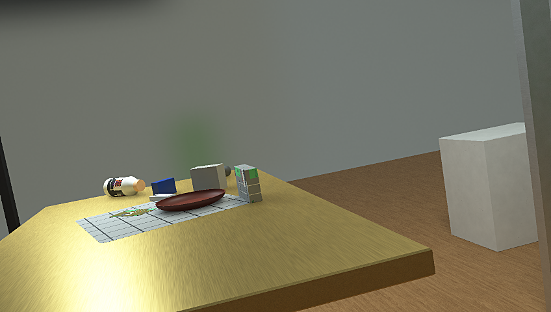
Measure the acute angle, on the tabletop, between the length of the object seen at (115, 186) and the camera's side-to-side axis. 32°
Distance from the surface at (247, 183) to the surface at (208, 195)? 16.8 cm
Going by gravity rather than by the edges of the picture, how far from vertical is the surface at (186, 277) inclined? 90°
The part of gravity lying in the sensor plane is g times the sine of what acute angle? 84°
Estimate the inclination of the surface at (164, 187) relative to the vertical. 0°
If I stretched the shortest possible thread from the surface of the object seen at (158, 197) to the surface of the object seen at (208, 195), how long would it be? 6.2 cm
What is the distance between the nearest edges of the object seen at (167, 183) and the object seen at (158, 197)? 0.8 cm
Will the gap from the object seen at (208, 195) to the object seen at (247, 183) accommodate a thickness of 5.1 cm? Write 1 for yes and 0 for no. 0
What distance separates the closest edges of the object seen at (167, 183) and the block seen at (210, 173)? 7.3 cm
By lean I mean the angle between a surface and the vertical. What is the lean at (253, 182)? 0°
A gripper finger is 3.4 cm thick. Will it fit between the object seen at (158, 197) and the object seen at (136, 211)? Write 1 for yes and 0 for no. 1
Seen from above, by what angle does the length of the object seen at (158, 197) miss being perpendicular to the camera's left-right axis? 51°
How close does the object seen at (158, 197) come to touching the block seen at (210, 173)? 4.6 cm
